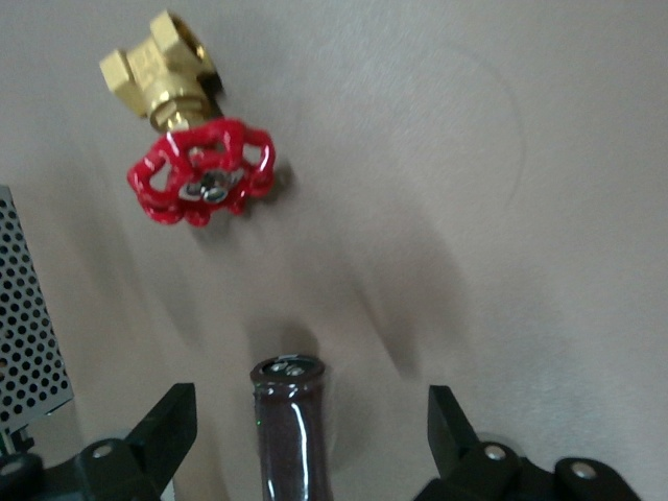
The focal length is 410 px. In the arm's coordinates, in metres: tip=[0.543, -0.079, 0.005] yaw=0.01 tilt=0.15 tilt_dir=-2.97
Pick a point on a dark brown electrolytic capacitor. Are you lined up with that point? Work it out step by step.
Dark brown electrolytic capacitor: at (288, 381)
Spot straight below the gripper: (311, 407)
Error right in the image ≈ -0.007 m
Error up in the image ≈ 0.014 m
Image right, in the arm's axes = (cos(yaw), sin(yaw)) = (cos(0.01), sin(0.01)) = (1.000, 0.010)
Image up, in the arm's axes = (-sin(yaw), cos(yaw)) = (-0.010, 1.000)
Move = error right × image right + error up × image up = -0.007 × (1.000, 0.010) + 0.014 × (-0.010, 1.000) = (-0.007, 0.014) m
New position = tip + move = (0.543, -0.079) + (-0.007, 0.014) = (0.536, -0.065) m
Distance to move = √((-0.007)² + 0.014²) = 0.016 m
Lined up (within 0.02 m)? 0.016 < 0.02, so yes
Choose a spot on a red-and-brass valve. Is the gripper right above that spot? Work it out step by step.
Red-and-brass valve: at (153, 77)
Spot straight below the gripper: (311, 407)
Error right in the image ≈ -0.052 m
Error up in the image ≈ 0.129 m
Image right, in the arm's axes = (cos(yaw), sin(yaw)) = (cos(0.01), sin(0.01)) = (1.000, 0.010)
Image up, in the arm's axes = (-sin(yaw), cos(yaw)) = (-0.010, 1.000)
Move = error right × image right + error up × image up = -0.052 × (1.000, 0.010) + 0.129 × (-0.010, 1.000) = (-0.053, 0.128) m
New position = tip + move = (0.543, -0.079) + (-0.053, 0.128) = (0.490, 0.049) m
Distance to move = √((-0.053)² + 0.128²) = 0.139 m
Lined up (within 0.02 m)? 0.139 ≥ 0.02, so no
